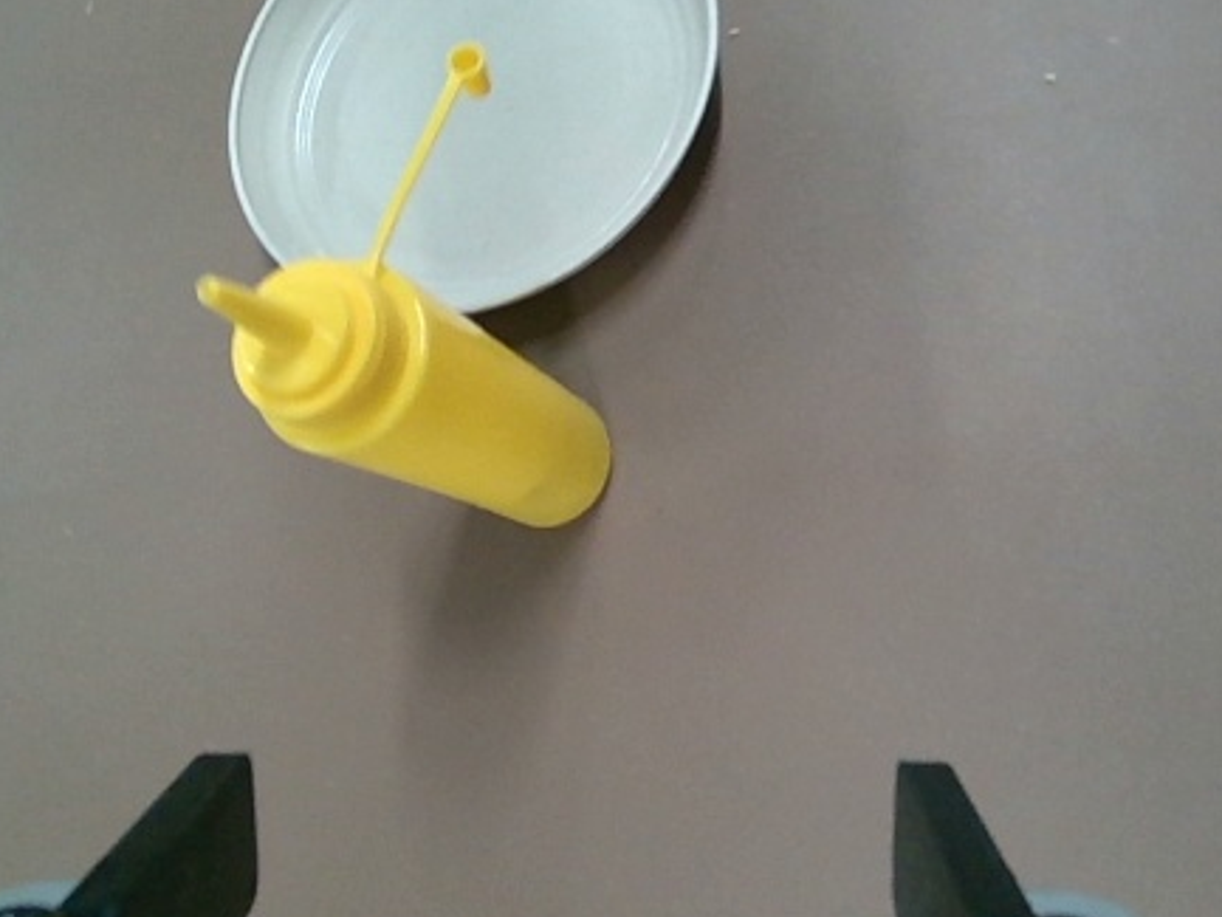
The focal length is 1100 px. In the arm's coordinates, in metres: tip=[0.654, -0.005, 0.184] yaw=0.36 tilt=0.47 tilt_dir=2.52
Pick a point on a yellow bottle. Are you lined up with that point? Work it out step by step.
Yellow bottle: pixel (362, 371)
Going straight down, the gripper lands at: (784, 735)
Gap right in the image ≈ -0.067 m
Gap up in the image ≈ 0.083 m
Image right, in the arm's axes = (cos(yaw), sin(yaw)) = (cos(0.36), sin(0.36)) = (0.936, 0.352)
Image up, in the arm's axes = (-sin(yaw), cos(yaw)) = (-0.352, 0.936)
Move = gap right × image right + gap up × image up = -0.067 × (0.936, 0.352) + 0.083 × (-0.352, 0.936) = (-0.092, 0.054) m
New position = tip + move = (0.654, -0.005) + (-0.092, 0.054) = (0.562, 0.049) m
Length of the move = √((-0.092)² + 0.054²) = 0.107 m
Lined up (within 0.02 m)? 0.107 ≥ 0.02, so no
